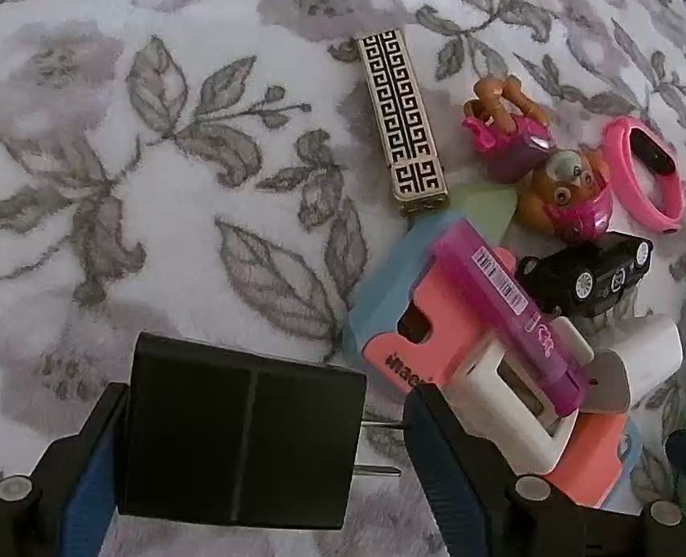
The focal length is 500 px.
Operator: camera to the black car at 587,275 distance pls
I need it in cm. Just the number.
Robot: 17
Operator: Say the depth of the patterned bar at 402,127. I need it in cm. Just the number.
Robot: 19
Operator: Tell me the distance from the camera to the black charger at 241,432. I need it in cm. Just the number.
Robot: 10
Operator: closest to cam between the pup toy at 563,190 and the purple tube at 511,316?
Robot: purple tube
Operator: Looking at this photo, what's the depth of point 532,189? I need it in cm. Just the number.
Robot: 20
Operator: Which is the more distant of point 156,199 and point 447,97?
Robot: point 447,97
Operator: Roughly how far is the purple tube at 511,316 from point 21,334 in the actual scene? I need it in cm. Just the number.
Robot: 17
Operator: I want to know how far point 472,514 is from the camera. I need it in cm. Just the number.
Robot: 8
